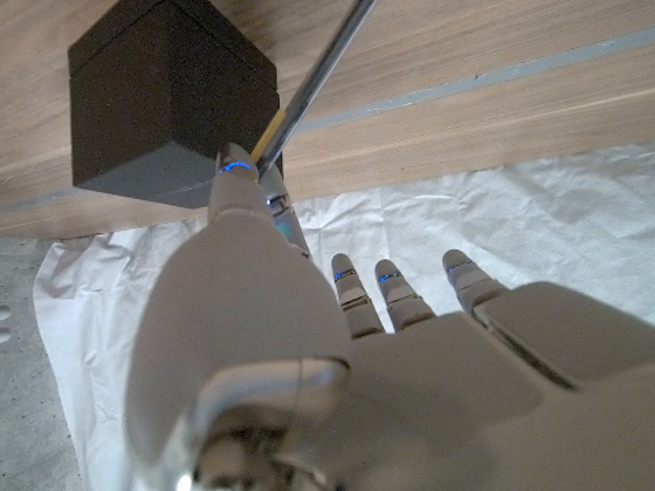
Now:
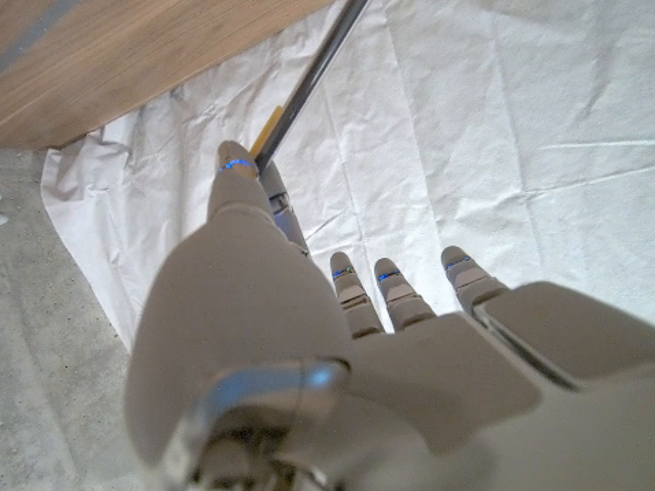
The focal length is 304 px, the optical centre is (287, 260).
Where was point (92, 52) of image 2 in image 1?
[119, 201]
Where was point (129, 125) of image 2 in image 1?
[138, 234]
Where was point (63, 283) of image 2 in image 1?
[29, 375]
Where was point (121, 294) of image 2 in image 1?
[86, 397]
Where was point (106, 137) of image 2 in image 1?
[112, 241]
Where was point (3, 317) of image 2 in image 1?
out of view
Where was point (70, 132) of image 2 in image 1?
[80, 231]
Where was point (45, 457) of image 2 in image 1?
out of view
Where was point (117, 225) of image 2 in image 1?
[101, 325]
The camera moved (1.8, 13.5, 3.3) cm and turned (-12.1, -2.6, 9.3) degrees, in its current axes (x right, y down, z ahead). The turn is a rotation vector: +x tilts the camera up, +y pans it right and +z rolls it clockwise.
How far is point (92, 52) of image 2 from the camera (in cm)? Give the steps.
Same point in image 1: (119, 201)
Lens distortion: small, but non-square pixels can throw off triangulation
Depth ≈ 44.6 cm
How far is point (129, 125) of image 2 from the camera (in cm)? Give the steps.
Same point in image 1: (138, 234)
Lens distortion: small, but non-square pixels can throw off triangulation
Depth ≈ 70.3 cm
